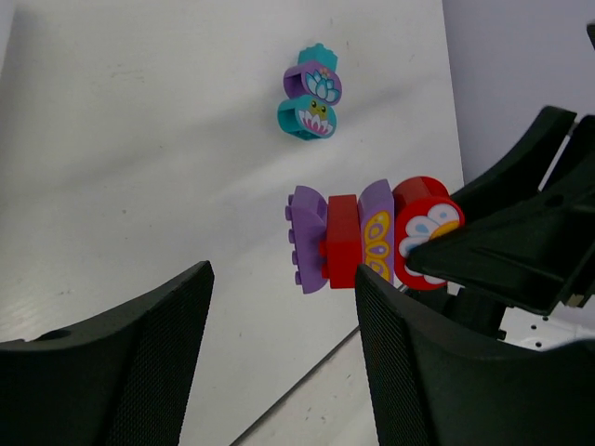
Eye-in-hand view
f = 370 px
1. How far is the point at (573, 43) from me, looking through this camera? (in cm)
53.7
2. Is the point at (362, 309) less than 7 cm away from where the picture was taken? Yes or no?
No
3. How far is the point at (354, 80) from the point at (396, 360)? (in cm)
45.1
